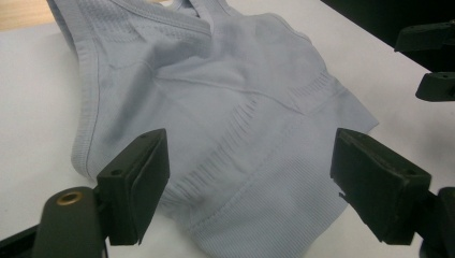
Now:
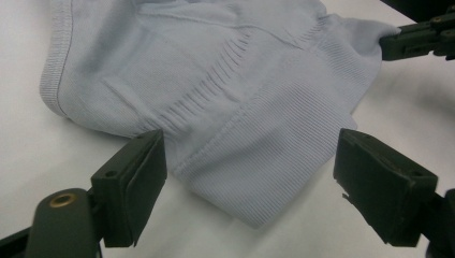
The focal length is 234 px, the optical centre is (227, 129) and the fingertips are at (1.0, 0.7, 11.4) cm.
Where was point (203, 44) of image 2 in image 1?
[213, 111]
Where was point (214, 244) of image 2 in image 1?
out of view
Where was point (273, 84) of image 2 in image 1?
[276, 153]
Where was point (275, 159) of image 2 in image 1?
[278, 225]
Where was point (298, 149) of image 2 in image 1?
[299, 218]
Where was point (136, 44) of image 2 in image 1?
[153, 109]
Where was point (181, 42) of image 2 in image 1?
[193, 108]
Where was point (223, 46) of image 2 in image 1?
[232, 114]
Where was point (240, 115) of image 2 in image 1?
[247, 186]
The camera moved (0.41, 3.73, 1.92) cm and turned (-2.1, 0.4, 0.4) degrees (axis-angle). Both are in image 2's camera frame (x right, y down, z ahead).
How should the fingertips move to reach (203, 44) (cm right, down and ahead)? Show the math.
Match in image 1: (213, 111)
Lens distortion: small
Without the rotation = (213, 111) rotated by (2.1, -0.4, -0.4) degrees = (211, 102)
Shift in y = 102 - 44 = 58 px
Pixels from centre = 102 - 129 = -27 px
Depth = (focal length · move down - pixels from centre · move ahead) / shift = (234 · 3.73 - (-27) · 1.92) / 58 = (872.82 - (-51.84)) / 58 = 924.66 / 58 = 15.9 cm
Right of the camera = (x - centre x) · depth / focal length = (203 - 227) · 15.9 / 234 = -1.6 cm
Down from the camera = (y - centre y) · depth / focal length = (44 - 129) · 15.9 / 234 = -5.8 cm
From the fingertips = (right, down, depth) - fingertips = (-1.6, -5.8, 15.9) - (1.0, 0.7, 11.4) = (-2.6, -6.5, 4.5) cm
If I closed now, would that point be between the fingertips? no
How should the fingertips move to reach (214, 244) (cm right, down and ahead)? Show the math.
Match in image 1: out of view, so can't triangulate
Estimated depth ≈ 13.5 cm
Right of the camera = (x - centre x) · depth / focal length = (214 - 227) · 13.5 / 234 = -0.8 cm
Down from the camera = (y - centre y) · depth / focal length = (244 - 129) · 13.5 / 234 = 6.6 cm
From the fingertips = (right, down, depth) - fingertips = (-0.8, 6.6, 13.5) - (1.0, 0.7, 11.4) = (-1.8, 5.9, 2.1) cm
If I closed now, would that point be between the fingertips? no
